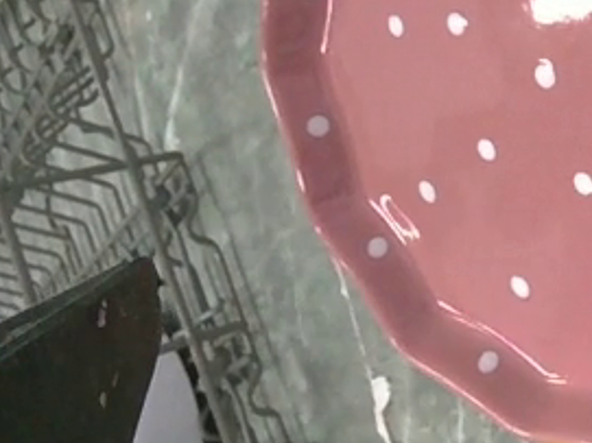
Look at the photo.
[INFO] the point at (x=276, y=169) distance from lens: 40.8 centimeters
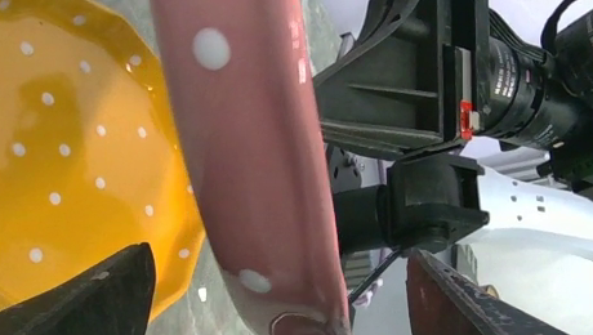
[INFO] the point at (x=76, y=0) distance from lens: 31.7 centimeters
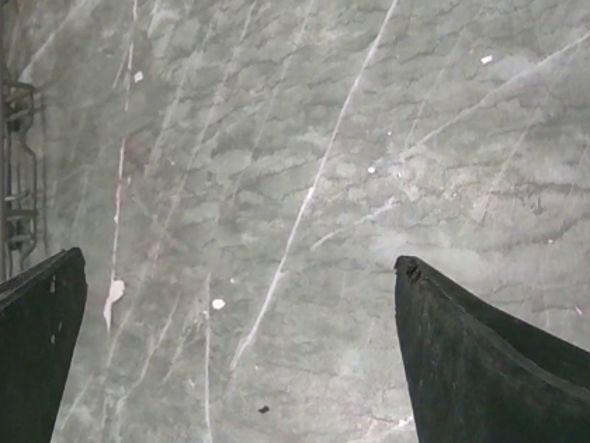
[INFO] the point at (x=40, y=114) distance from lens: 40.6 centimeters
